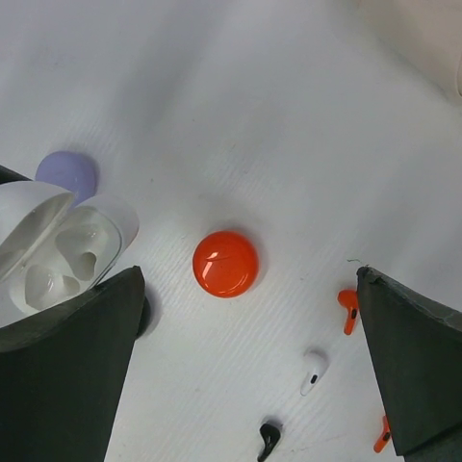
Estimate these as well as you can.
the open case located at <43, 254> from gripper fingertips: 73 millimeters
